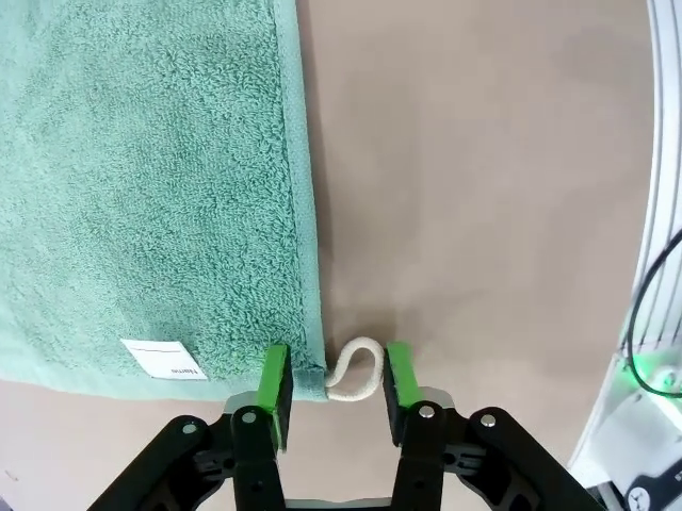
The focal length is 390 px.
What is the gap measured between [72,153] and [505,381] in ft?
0.701

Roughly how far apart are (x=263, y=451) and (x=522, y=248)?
0.379 feet

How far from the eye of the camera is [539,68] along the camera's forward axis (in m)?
0.111

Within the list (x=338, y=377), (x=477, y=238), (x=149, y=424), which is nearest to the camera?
(x=477, y=238)

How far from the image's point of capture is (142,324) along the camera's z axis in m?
0.157

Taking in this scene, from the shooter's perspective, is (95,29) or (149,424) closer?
(95,29)

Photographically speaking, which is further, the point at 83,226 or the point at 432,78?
the point at 83,226

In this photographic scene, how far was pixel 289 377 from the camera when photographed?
14.0 centimetres

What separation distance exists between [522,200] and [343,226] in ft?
0.220

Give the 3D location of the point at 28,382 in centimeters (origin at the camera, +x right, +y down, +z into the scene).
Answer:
(-19.7, 7.5, 18.1)

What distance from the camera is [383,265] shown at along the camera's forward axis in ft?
0.466

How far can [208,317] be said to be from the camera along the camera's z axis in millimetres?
153

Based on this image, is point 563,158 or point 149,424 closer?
point 563,158

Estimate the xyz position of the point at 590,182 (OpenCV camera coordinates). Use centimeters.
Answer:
(9.9, -3.2, 12.6)

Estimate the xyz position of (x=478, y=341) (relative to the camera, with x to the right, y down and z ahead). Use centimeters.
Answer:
(6.0, 3.2, 15.4)

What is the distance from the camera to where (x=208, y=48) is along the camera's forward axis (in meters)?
0.112

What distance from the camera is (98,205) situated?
0.136 metres

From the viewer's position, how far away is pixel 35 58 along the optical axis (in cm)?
11.0

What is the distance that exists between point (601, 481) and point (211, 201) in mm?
581

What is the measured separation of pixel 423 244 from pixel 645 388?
0.358 metres

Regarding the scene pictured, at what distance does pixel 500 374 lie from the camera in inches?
6.32

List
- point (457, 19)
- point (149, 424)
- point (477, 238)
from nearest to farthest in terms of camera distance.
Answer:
point (457, 19) < point (477, 238) < point (149, 424)

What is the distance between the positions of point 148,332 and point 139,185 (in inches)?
2.63
